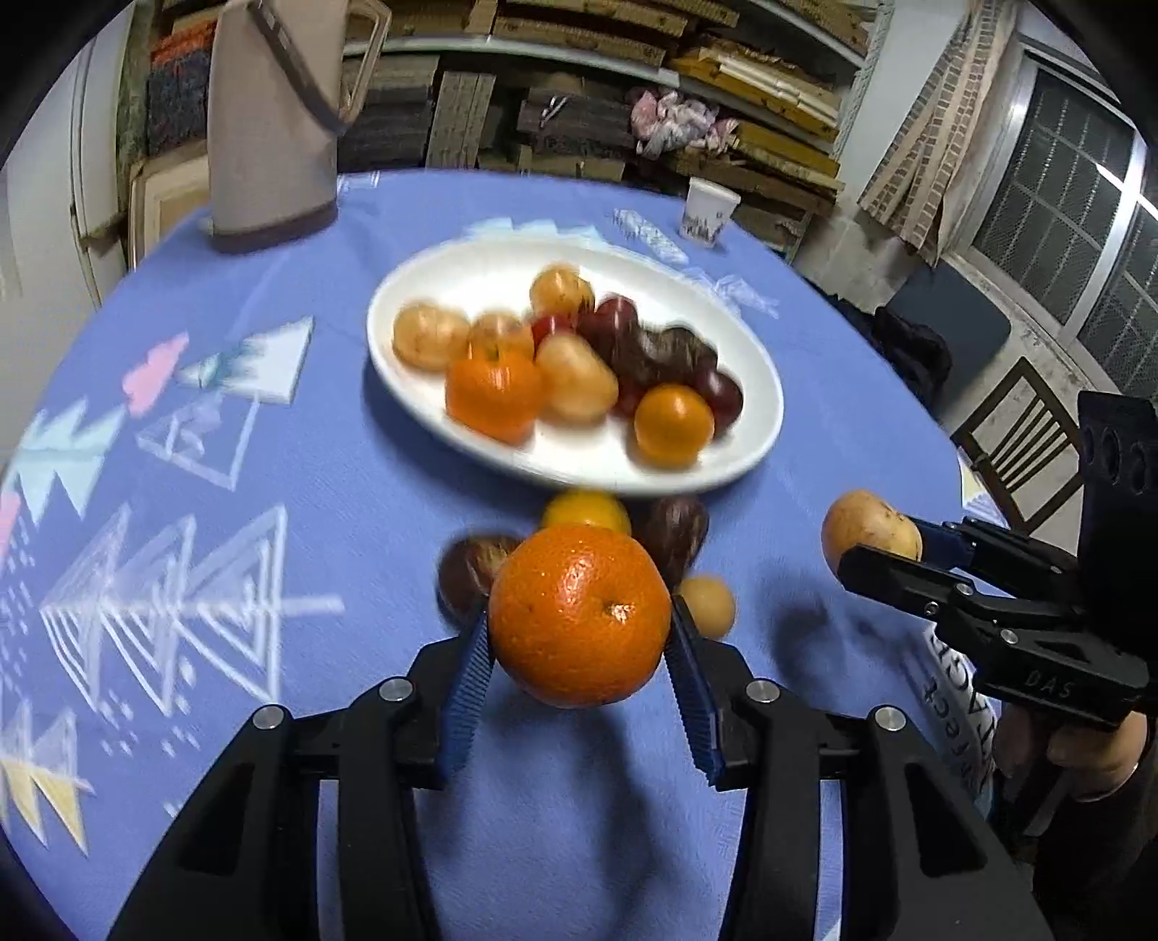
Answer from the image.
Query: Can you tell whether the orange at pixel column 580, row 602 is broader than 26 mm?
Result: Yes
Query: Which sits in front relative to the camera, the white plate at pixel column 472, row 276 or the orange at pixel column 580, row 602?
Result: The orange
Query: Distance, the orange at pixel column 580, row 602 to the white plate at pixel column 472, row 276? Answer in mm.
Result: 280 mm
